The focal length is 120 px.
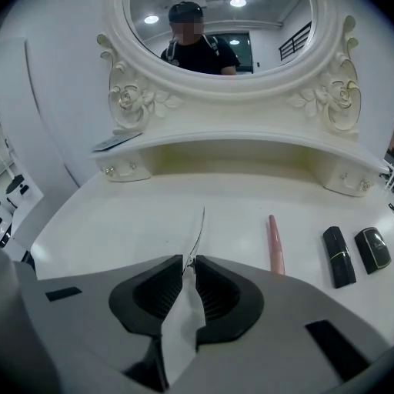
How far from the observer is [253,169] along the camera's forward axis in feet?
0.778

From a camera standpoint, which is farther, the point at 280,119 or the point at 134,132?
the point at 134,132

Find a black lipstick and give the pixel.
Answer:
(339, 258)

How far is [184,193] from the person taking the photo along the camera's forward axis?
204 mm

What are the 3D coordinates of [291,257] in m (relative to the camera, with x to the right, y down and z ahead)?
(0.107, 0.068, 0.102)

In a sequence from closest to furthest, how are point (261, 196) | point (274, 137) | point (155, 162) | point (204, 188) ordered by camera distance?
point (274, 137), point (261, 196), point (204, 188), point (155, 162)

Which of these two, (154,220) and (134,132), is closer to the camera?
(154,220)

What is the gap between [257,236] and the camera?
0.424 feet

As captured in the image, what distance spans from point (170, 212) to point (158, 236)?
4.3 centimetres

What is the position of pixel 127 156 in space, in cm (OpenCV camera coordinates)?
(-14.7, -8.6, 21.6)

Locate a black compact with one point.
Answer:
(371,250)

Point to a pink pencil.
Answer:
[274,244]

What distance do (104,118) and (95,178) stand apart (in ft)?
0.733

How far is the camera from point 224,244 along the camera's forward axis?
127 millimetres

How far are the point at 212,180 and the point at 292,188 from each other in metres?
0.154

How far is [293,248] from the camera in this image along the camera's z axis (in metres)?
0.109

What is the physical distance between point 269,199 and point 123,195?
278 mm

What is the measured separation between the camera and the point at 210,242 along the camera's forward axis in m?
0.133

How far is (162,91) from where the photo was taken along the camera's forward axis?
0.209 meters

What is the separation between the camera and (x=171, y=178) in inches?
9.65
